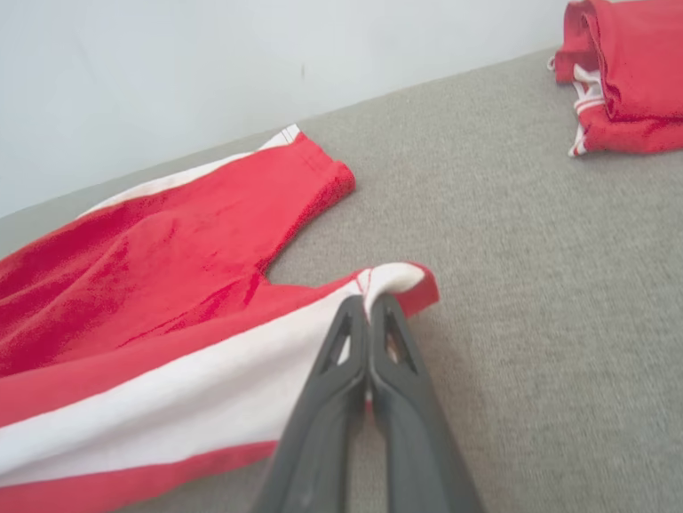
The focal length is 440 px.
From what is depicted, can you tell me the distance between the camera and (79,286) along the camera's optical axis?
311mm

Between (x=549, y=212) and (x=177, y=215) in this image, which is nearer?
(x=549, y=212)

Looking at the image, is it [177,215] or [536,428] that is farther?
[177,215]

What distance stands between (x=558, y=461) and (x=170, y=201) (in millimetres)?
340

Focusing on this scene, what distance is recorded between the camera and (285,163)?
1.198 ft

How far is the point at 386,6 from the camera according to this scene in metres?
0.54

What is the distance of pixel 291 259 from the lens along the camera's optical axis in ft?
0.93

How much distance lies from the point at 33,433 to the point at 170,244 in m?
0.18

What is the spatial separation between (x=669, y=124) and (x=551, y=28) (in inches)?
13.88

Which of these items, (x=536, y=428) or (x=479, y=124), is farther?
(x=479, y=124)

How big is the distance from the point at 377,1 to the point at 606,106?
1.193ft

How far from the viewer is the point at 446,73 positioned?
57.2 cm

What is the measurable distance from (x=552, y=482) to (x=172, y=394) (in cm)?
14.2

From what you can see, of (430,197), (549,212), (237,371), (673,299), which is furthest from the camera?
(430,197)

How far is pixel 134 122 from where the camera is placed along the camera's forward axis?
68.1 cm

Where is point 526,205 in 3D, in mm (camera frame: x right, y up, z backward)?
(107, 30, -245)

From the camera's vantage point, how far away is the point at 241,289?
0.27m

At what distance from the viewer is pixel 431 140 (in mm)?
331

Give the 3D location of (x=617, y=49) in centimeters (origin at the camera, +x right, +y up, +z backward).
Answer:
(17.5, 13.2, -26.8)

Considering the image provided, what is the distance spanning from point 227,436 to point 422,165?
0.22m

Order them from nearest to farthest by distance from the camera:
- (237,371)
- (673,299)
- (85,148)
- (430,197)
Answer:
(237,371)
(673,299)
(430,197)
(85,148)

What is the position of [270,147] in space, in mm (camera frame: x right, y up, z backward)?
(-62, 95, -398)

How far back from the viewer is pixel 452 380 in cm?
18.9
